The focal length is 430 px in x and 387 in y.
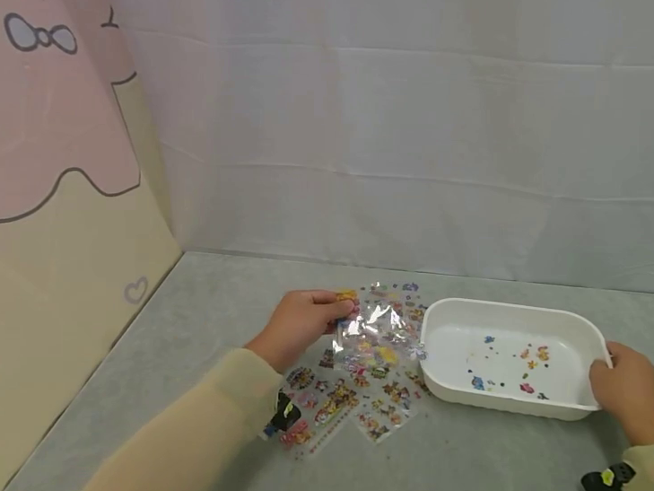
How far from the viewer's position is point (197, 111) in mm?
633

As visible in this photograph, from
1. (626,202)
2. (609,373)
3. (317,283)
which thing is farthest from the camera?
(317,283)

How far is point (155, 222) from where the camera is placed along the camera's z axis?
2.559 feet

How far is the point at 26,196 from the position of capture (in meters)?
0.53

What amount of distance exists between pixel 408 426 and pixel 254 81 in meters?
0.54

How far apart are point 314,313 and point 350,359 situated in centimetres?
15.7

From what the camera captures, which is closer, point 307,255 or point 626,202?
point 626,202

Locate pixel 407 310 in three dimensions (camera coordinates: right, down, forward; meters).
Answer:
(0.134, 0.119, 0.695)

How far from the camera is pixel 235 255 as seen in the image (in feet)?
2.76

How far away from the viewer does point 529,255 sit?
668mm

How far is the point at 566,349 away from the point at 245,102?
0.60 metres

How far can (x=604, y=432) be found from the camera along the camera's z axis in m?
0.51

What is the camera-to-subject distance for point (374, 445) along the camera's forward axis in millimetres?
531

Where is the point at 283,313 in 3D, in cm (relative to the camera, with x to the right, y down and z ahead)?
(-5.1, 9.0, 51.4)

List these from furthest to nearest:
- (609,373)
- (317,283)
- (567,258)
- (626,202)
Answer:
(317,283), (567,258), (626,202), (609,373)

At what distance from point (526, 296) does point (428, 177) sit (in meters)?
0.28

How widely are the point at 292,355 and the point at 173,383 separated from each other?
238mm

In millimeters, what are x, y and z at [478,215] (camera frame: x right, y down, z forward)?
(234, -51, 639)

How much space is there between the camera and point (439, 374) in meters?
0.59

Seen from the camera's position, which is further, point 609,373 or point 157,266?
point 157,266

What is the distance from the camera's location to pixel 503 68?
49.2 centimetres

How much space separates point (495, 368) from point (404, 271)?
23.6 centimetres

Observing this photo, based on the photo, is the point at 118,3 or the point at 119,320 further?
the point at 119,320
